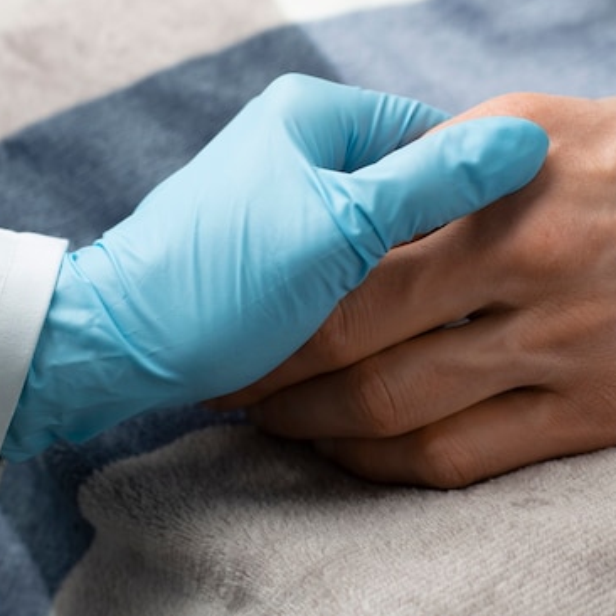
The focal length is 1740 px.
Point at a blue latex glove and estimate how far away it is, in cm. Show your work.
Pixel: (251, 248)
Endpoints: (4, 450), (529, 122)
Span in pixels = sqrt((529 - 4)^2 + (450 - 122)^2) = 619 px
Real span: about 19.0 cm
Distance = focal length * real span / span in pixels = 1740 * 19.0 / 619 = 53.4 cm
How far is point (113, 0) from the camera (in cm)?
66.8
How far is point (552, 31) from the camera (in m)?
0.72
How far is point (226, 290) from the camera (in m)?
0.53
